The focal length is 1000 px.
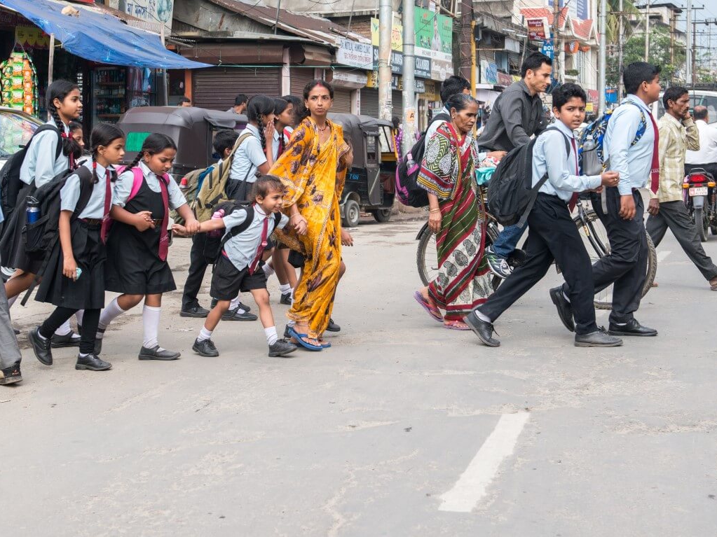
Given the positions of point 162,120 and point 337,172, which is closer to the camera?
point 337,172

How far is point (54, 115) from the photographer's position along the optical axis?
6.46m

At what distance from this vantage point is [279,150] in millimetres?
8224

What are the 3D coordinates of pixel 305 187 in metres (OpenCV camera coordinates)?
(-0.36, -0.55, 6.79)

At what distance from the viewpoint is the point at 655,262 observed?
833cm

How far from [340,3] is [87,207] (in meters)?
24.4

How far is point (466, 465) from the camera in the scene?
4251 millimetres

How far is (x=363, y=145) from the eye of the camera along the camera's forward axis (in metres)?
16.5

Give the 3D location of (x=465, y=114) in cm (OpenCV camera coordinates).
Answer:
(77, -111, 727)

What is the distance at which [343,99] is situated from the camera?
90.0ft

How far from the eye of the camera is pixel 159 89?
67.1 feet

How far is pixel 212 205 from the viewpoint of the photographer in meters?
8.24

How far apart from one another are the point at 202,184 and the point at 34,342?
8.29 ft

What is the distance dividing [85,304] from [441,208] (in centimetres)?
280

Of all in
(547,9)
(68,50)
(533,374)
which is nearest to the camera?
(533,374)

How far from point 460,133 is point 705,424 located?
324 cm

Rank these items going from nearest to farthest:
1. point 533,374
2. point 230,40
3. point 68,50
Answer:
point 533,374 → point 68,50 → point 230,40

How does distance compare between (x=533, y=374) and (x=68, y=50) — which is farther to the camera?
(x=68, y=50)

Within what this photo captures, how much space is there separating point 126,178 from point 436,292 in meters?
2.64

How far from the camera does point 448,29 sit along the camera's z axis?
33248mm

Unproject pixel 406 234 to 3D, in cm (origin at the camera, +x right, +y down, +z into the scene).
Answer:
(73, -52, 1543)

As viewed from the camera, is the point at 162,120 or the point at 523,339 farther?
the point at 162,120

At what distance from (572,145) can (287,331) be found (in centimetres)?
231
